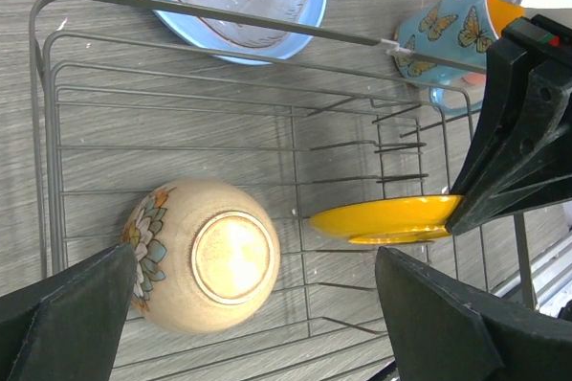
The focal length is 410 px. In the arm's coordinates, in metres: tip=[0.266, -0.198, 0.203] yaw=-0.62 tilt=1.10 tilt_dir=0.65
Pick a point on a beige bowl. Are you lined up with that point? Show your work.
Beige bowl: pixel (200, 235)
Going straight down, the gripper lands at: (156, 256)
Offset right in the picture ≈ 0.022 m
Offset up in the picture ≈ 0.013 m
Picture right, in the arm's axes = (cos(yaw), sin(yaw)) = (cos(-0.62), sin(-0.62)) = (0.814, -0.581)
Picture up, in the arm's axes = (-sin(yaw), cos(yaw)) = (0.581, 0.814)
Move = offset right · picture right + offset up · picture up = 0.022 · (0.814, -0.581) + 0.013 · (0.581, 0.814) = (0.025, -0.002) m
New position = tip + move = (0.266, -0.198) + (0.025, -0.002) = (0.291, -0.200) m
Distance to move = √(0.025² + (-0.002)²) = 0.025 m
Lined up (within 0.02 m)? 0.025 ≥ 0.02, so no
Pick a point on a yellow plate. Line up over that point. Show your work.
Yellow plate: pixel (397, 220)
Going straight down, the gripper lands at: (156, 256)
Offset right in the picture ≈ 0.148 m
Offset up in the picture ≈ 0.025 m
Picture right, in the arm's axes = (cos(yaw), sin(yaw)) = (cos(-0.62), sin(-0.62)) = (0.814, -0.581)
Picture up, in the arm's axes = (-sin(yaw), cos(yaw)) = (0.581, 0.814)
Move = offset right · picture right + offset up · picture up = 0.148 · (0.814, -0.581) + 0.025 · (0.581, 0.814) = (0.135, -0.066) m
New position = tip + move = (0.266, -0.198) + (0.135, -0.066) = (0.401, -0.264) m
Distance to move = √(0.135² + (-0.066)²) = 0.150 m
Lined up before the move (within 0.02 m)? 0.150 ≥ 0.02, so no
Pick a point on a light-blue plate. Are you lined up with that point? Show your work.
Light-blue plate: pixel (211, 35)
Going straight down, the gripper lands at: (156, 256)
Offset right in the picture ≈ 0.051 m
Offset up in the picture ≈ 0.178 m
Picture right, in the arm's axes = (cos(yaw), sin(yaw)) = (cos(-0.62), sin(-0.62)) = (0.814, -0.581)
Picture up, in the arm's axes = (-sin(yaw), cos(yaw)) = (0.581, 0.814)
Move = offset right · picture right + offset up · picture up = 0.051 · (0.814, -0.581) + 0.178 · (0.581, 0.814) = (0.145, 0.115) m
New position = tip + move = (0.266, -0.198) + (0.145, 0.115) = (0.411, -0.083) m
Distance to move = √(0.145² + 0.115²) = 0.185 m
Lined up (within 0.02 m)? 0.185 ≥ 0.02, so no
